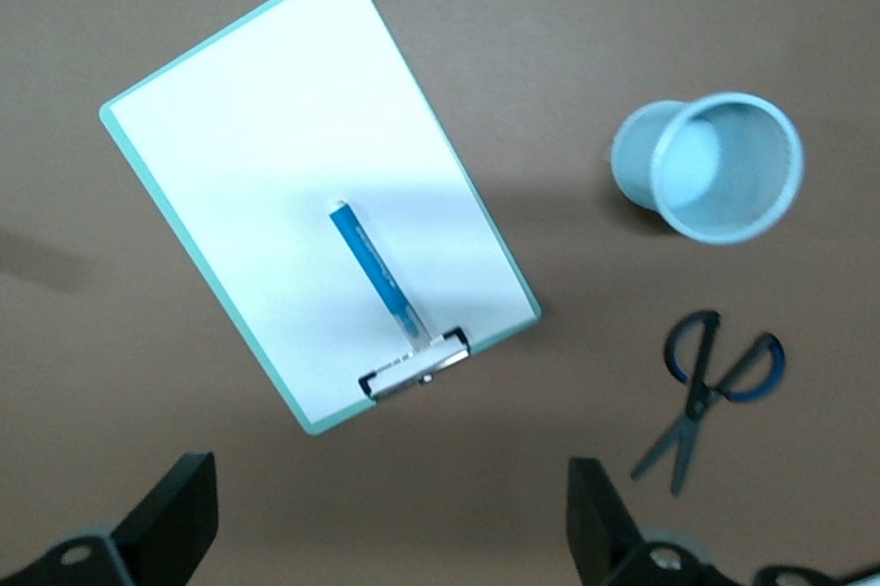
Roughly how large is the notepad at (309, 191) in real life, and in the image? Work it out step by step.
True size ≈ 28.6 cm
Edges: (221, 32), (403, 359)
Size in pixels = √((403 − 221)² + (359 − 32)²) = 374 px
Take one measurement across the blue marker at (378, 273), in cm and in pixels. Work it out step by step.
True size ≈ 13.2 cm
Edges: (337, 207), (424, 347)
Size in pixels = √((424 − 337)² + (347 − 207)²) = 165 px
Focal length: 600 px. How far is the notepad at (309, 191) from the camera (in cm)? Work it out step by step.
Distance from the camera = focal length × true size ÷ size in pixels = 600 × 28.6 ÷ 374 = 45.9 cm
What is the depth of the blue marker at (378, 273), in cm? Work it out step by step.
Distance from the camera = focal length × true size ÷ size in pixels = 600 × 13.2 ÷ 165 = 48.0 cm
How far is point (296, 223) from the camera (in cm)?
46.6
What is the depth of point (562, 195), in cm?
46.0
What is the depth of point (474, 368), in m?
0.491
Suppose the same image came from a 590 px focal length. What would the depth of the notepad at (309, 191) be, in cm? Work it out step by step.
Distance from the camera = focal length × true size ÷ size in pixels = 590 × 28.6 ÷ 374 = 45.1 cm
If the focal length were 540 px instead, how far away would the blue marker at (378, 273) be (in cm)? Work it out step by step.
Distance from the camera = focal length × true size ÷ size in pixels = 540 × 13.2 ÷ 165 = 43.2 cm
